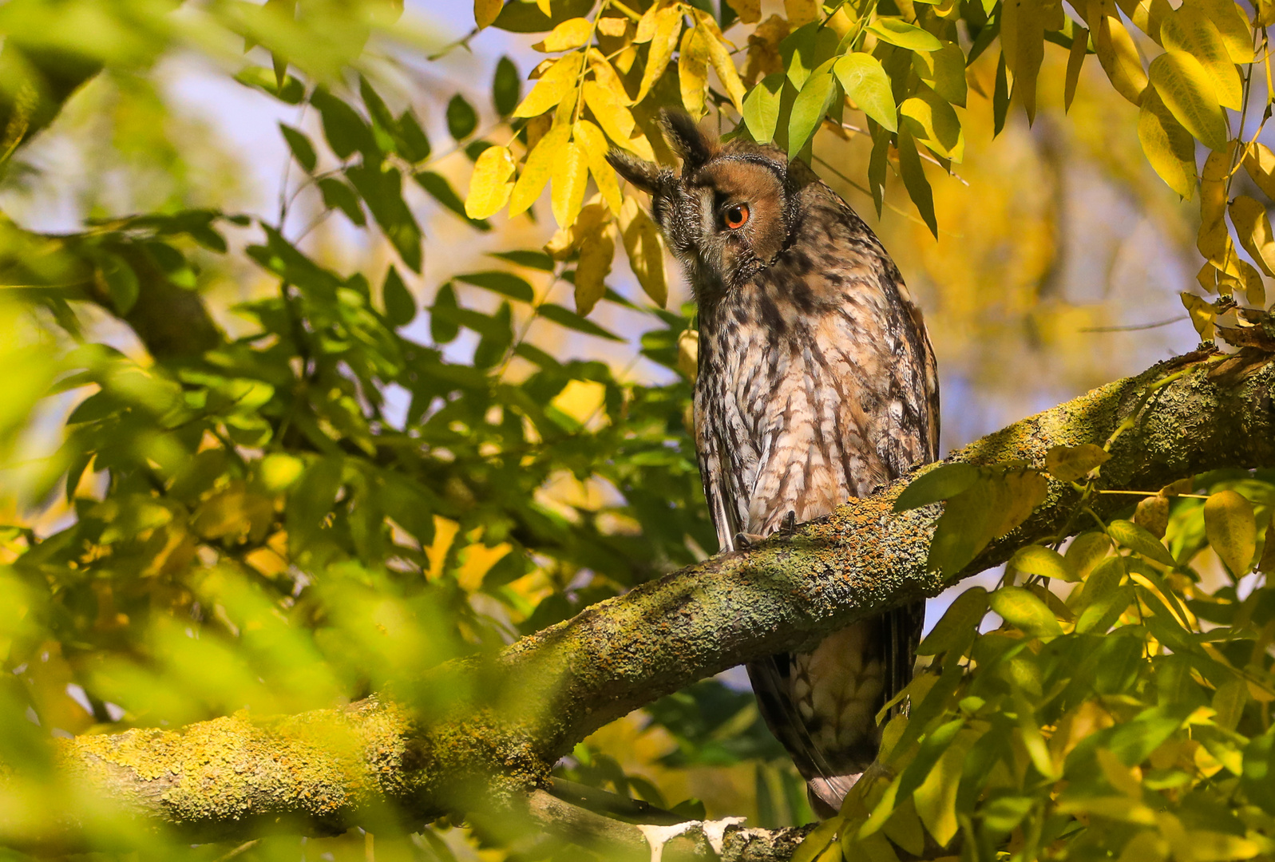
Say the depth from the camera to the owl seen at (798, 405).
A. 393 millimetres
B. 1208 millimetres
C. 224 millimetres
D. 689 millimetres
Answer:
D. 689 millimetres
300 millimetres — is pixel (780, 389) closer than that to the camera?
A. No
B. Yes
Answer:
A. No
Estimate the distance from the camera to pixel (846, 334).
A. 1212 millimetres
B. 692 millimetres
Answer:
B. 692 millimetres
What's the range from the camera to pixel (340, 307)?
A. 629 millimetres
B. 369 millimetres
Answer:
A. 629 millimetres
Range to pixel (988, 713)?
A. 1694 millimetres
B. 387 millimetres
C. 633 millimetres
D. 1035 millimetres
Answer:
B. 387 millimetres
